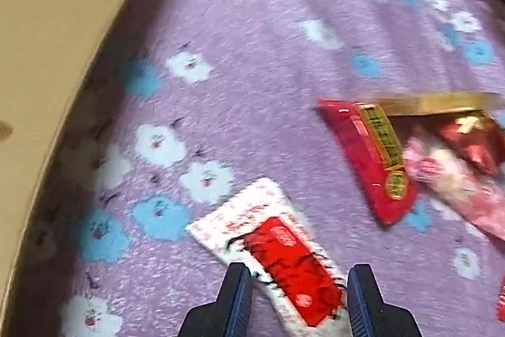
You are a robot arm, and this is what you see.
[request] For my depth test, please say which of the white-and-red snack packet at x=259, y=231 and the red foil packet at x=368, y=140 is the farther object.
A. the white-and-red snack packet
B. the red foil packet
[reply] B
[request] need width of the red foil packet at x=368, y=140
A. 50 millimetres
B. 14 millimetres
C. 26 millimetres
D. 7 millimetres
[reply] C
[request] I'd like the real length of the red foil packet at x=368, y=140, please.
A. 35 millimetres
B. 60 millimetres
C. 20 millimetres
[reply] B
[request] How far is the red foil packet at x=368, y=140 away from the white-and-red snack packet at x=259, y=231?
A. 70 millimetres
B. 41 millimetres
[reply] A
